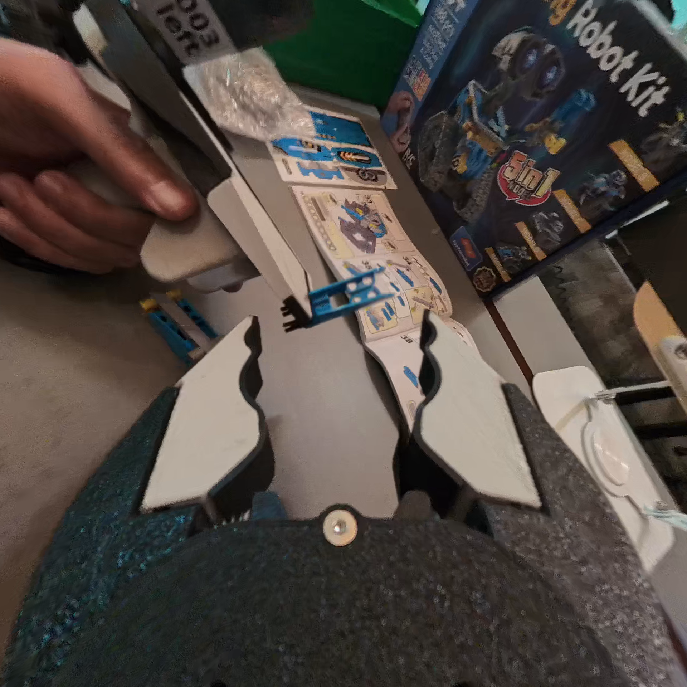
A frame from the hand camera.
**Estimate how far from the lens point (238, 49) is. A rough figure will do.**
about 0.16 metres

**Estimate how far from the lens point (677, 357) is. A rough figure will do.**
about 0.23 metres

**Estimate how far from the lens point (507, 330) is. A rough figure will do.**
about 0.38 metres

